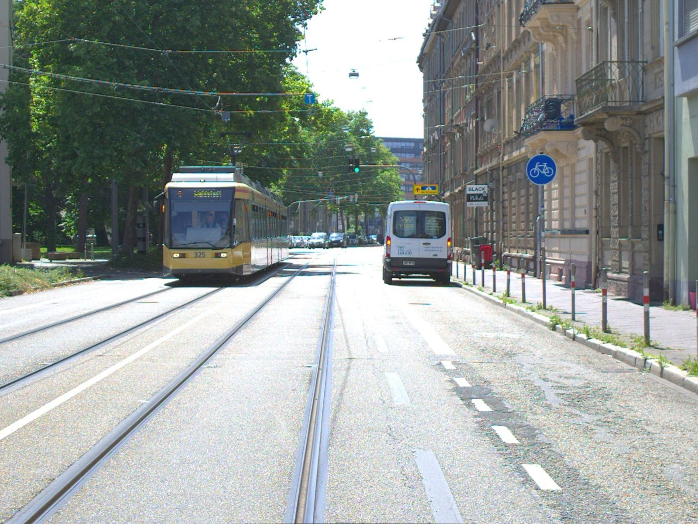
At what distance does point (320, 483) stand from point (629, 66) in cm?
2692

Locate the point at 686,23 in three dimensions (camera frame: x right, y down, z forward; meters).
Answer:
(6.42, -4.50, 28.38)

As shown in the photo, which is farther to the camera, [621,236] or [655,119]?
[621,236]

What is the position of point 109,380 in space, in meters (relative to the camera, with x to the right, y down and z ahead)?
(-2.48, 1.21, 15.46)

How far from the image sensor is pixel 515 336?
23138 millimetres

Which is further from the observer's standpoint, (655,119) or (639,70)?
(639,70)

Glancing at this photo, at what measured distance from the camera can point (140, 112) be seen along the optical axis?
5647cm

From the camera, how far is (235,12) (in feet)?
190

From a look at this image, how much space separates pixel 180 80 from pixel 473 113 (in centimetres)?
2425

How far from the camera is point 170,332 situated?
22934 mm

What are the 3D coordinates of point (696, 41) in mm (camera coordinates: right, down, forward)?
(6203, -3911, 26695)

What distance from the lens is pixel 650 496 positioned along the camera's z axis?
9073mm

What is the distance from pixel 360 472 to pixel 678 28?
21139 millimetres

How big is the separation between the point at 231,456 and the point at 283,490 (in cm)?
149

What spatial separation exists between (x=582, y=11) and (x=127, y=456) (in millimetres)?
31888

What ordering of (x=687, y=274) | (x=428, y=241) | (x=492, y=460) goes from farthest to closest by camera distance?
(x=428, y=241)
(x=687, y=274)
(x=492, y=460)

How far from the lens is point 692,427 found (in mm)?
12433

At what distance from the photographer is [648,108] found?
3133 cm

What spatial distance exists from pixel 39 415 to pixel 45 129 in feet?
159

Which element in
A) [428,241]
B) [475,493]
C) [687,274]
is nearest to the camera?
[475,493]

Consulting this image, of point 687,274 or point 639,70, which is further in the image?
point 639,70

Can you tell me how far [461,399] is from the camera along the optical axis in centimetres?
1426

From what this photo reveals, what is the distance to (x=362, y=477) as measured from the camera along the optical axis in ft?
31.0
